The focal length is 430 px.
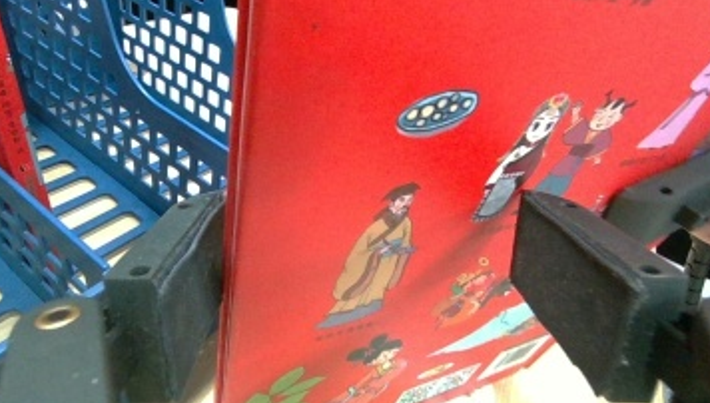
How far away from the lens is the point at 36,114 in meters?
0.316

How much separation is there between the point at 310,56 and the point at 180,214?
0.043m

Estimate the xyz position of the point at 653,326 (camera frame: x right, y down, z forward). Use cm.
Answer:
(4.3, 1.8, 6.5)

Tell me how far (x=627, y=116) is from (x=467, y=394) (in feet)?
0.581

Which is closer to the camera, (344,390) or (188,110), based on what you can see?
(344,390)

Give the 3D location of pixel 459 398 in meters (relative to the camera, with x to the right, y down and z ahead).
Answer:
(0.054, 0.102, 0.230)

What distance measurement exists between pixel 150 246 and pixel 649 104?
4.52 inches

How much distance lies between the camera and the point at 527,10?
6.8cm

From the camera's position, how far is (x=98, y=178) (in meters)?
0.290

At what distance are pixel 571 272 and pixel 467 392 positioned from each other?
0.586 ft

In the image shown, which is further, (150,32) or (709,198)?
(150,32)

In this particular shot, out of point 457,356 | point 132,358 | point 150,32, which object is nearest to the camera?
point 132,358

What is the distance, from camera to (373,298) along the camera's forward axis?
106mm

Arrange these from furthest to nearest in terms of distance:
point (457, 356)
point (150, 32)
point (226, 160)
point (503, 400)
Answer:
1. point (150, 32)
2. point (503, 400)
3. point (226, 160)
4. point (457, 356)

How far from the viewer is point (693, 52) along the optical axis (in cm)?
11.2

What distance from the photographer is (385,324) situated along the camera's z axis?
12.4cm

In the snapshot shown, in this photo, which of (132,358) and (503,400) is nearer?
(132,358)

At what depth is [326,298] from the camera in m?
0.096

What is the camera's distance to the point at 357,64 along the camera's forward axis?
6.0 cm

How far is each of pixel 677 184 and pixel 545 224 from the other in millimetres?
83

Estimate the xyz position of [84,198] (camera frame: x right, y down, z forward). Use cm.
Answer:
(-17.9, -0.2, 27.5)

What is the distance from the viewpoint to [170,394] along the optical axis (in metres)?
0.067
